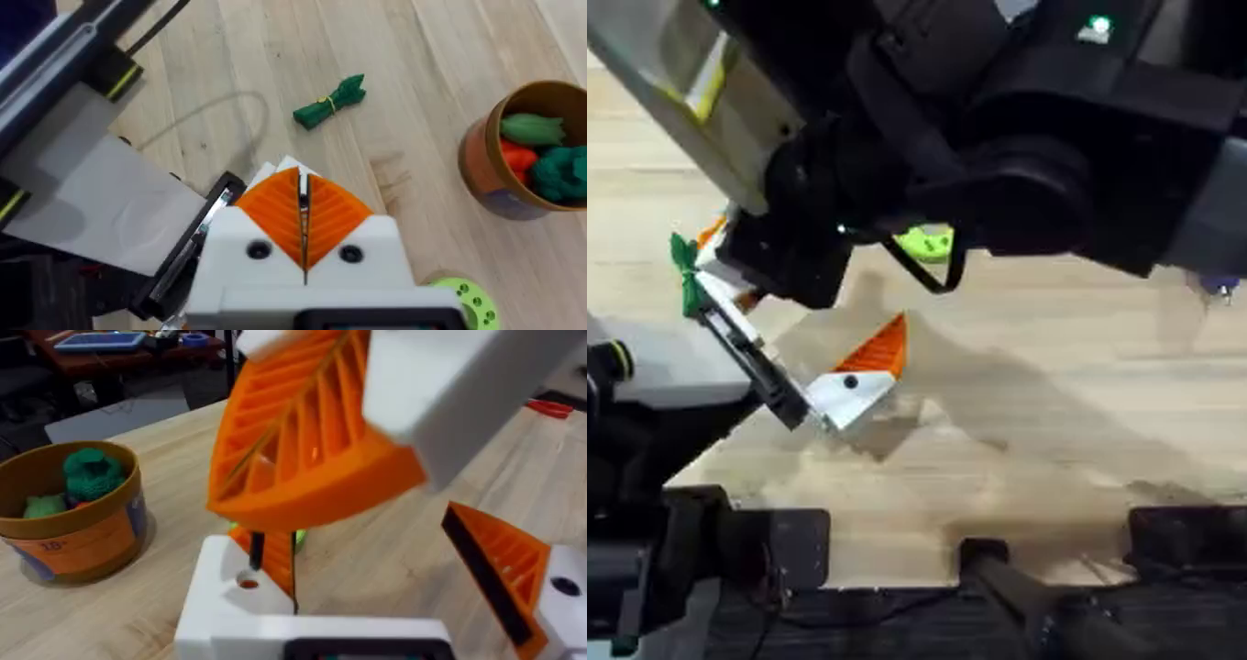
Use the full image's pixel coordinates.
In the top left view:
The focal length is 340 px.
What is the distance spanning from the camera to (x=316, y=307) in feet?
0.325

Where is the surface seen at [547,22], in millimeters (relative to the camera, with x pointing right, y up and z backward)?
(372, 206, -499)

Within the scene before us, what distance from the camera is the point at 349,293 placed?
106mm

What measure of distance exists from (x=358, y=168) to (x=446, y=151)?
0.393 ft

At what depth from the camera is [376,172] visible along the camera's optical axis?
16.87 inches

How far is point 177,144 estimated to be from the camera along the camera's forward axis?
0.431 m

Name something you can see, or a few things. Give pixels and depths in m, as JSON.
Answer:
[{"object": "bucket", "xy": [483, 160], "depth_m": 0.369}, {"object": "vegetable", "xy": [330, 103], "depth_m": 0.429}]

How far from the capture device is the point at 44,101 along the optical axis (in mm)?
114

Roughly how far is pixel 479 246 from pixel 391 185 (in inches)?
5.03

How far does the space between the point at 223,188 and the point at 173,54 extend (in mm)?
319

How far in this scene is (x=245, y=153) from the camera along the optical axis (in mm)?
430

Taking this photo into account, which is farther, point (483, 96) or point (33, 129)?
point (483, 96)

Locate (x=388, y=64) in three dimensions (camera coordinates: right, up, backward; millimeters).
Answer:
(127, 135, -470)

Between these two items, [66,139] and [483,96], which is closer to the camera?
[66,139]

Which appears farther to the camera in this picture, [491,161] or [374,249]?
[491,161]

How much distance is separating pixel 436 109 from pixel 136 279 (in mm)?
428

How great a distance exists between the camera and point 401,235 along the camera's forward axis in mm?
409

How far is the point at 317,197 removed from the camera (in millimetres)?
163
